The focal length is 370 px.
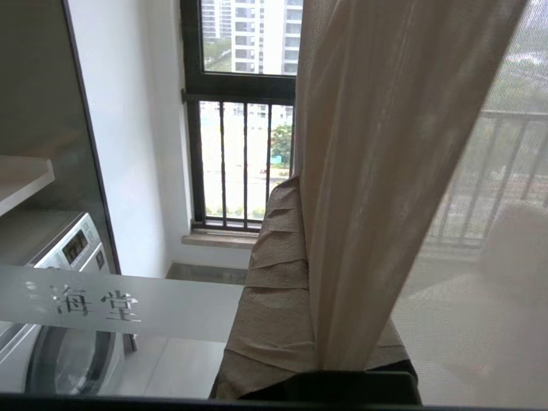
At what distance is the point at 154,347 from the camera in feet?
5.271

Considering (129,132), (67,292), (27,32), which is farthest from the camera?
(129,132)

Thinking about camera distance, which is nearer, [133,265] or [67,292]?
[67,292]

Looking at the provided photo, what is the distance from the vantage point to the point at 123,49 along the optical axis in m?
1.318

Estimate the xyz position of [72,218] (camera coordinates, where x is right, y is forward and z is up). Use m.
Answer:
(-0.635, 1.156, -0.041)

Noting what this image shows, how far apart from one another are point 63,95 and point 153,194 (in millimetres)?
633

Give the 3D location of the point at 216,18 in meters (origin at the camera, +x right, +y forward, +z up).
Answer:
(-0.239, 1.551, 0.785)

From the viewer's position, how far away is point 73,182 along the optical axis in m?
1.234

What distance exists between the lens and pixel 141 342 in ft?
5.281

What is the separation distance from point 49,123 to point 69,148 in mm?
93

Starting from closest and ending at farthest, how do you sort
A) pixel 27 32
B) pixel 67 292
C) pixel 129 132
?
pixel 67 292 → pixel 27 32 → pixel 129 132

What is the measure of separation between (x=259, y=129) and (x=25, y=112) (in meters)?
0.924

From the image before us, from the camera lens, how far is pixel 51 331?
1012 millimetres

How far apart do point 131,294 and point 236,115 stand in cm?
146.7

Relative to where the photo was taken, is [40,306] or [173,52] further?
[173,52]

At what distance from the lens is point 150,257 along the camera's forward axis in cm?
167.8

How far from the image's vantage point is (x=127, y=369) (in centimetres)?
152.6

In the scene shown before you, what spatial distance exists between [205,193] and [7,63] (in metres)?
1.000

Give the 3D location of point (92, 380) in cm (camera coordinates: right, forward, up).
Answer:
(-61.3, 123.0, -59.1)

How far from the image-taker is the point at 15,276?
327 mm

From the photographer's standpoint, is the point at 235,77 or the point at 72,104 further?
the point at 235,77

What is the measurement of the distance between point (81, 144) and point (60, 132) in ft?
0.232

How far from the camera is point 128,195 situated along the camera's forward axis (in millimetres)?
1446
